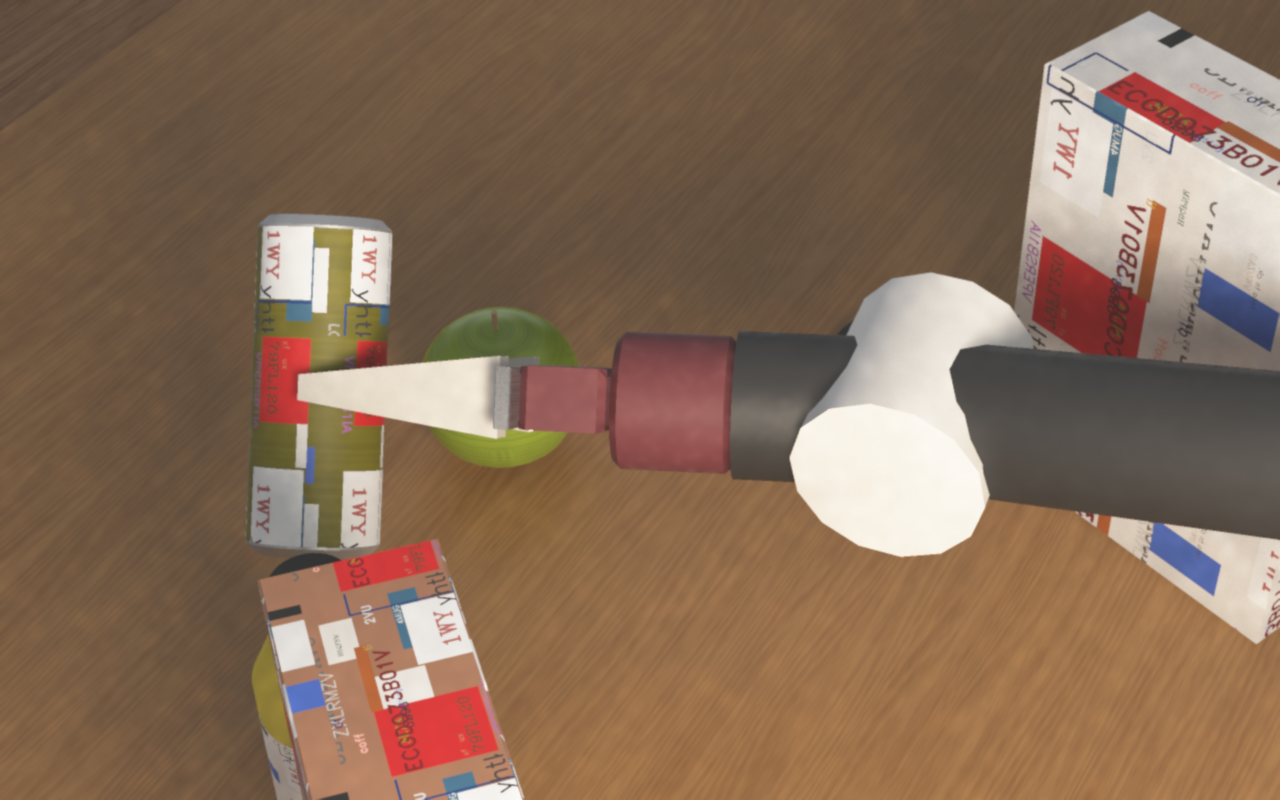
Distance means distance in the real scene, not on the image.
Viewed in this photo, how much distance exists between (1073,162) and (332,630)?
38.9 centimetres

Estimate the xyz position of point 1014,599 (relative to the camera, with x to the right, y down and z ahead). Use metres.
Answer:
(0.165, 0.088, 0.934)

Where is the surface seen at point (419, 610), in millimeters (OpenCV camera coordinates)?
(-68, 65, 652)

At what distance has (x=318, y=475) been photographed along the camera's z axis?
2.702ft

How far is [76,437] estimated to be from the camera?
102.6 centimetres

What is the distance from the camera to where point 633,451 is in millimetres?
817

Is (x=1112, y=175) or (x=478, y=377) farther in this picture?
(x=1112, y=175)

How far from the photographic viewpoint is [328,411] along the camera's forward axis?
0.824 m

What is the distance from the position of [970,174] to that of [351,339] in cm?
46.3

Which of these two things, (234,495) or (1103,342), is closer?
(1103,342)

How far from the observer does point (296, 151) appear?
1.200 metres

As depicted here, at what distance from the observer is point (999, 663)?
907mm

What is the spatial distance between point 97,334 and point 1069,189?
50.1 cm

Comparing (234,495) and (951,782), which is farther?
(234,495)

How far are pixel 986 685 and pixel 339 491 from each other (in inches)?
11.26

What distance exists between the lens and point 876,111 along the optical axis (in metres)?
1.217

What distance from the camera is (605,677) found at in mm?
906
